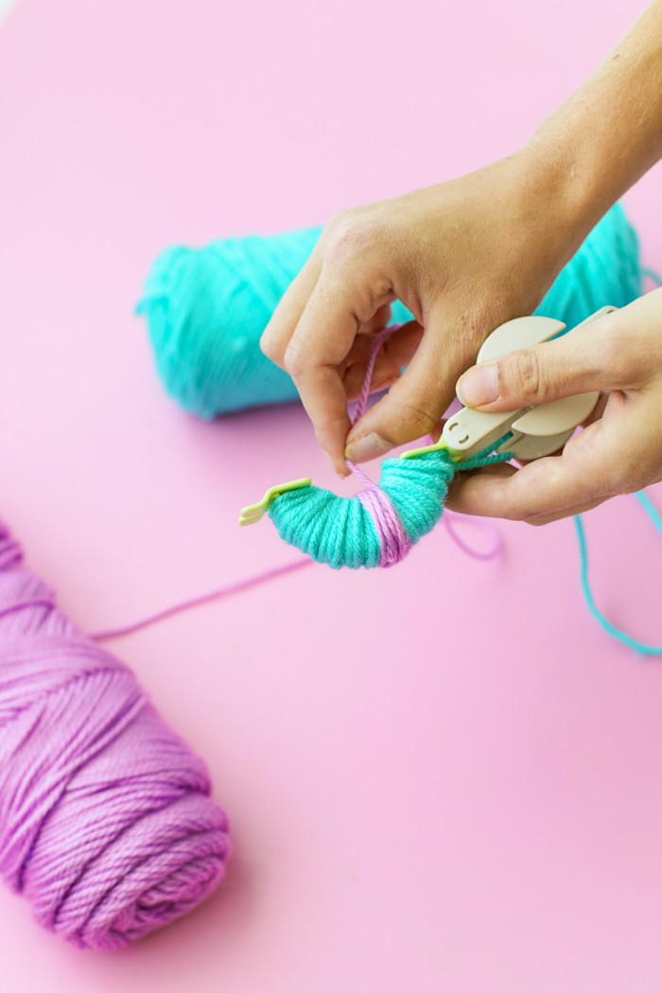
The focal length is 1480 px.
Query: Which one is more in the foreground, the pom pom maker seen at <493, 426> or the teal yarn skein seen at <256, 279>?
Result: the pom pom maker
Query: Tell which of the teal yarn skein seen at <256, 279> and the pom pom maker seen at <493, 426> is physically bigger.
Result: the teal yarn skein
